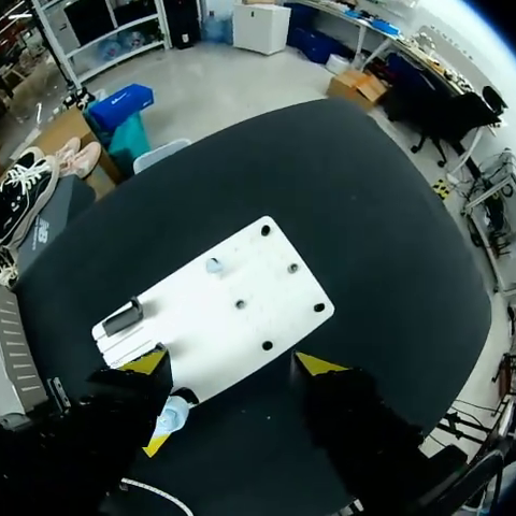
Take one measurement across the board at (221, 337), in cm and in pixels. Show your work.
Actual span: about 16.0 cm
Edge pixels: (178, 269), (246, 376)
Span in pixels = sqrt((246 - 178)^2 + (376 - 269)^2) = 127 px
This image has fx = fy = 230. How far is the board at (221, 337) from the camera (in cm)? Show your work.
Depth = focal length * actual span / span in pixels = 230 * 16.0 / 127 = 29.0 cm
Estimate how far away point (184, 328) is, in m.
0.271
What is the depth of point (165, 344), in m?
0.267
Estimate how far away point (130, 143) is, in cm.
91.0
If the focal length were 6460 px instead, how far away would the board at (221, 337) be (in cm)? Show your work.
Depth = focal length * actual span / span in pixels = 6460 * 16.0 / 127 = 813.9 cm
